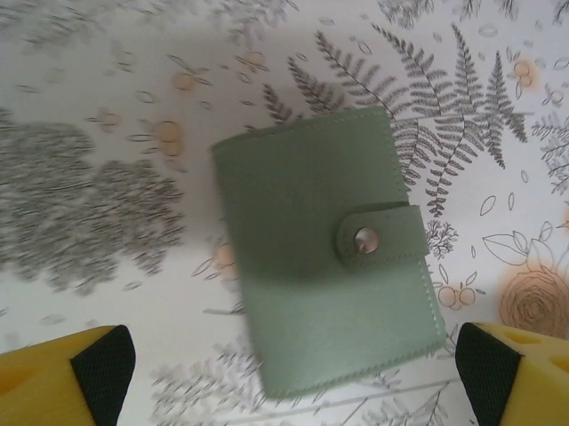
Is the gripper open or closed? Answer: The gripper is open.
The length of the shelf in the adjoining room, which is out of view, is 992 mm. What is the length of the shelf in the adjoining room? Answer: The shelf in the adjoining room is 992 mm long.
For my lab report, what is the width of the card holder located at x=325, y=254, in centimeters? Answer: 7.9 cm
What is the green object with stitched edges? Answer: It appears to be a wallet or a small card holder.
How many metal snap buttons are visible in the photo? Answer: There is one metal snap button visible.
